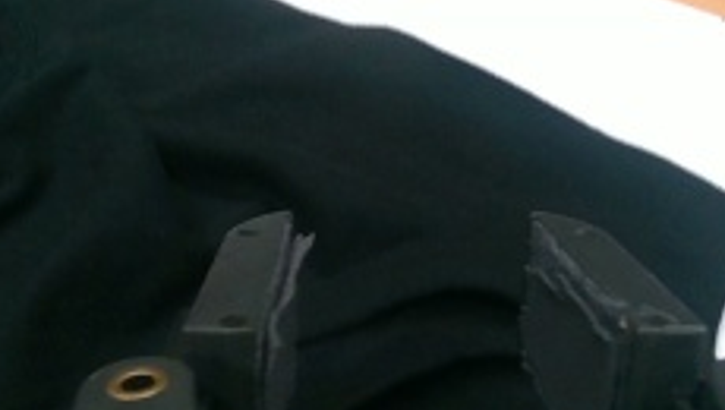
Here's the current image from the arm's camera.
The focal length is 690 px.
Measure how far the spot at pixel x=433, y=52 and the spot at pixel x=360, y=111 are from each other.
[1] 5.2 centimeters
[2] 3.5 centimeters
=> 1
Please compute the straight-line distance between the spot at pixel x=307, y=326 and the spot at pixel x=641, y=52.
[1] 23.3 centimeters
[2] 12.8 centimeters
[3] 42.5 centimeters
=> 1
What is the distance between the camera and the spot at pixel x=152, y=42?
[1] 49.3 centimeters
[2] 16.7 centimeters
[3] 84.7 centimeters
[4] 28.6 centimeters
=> 4
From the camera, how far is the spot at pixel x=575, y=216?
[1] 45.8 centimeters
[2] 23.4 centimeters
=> 2
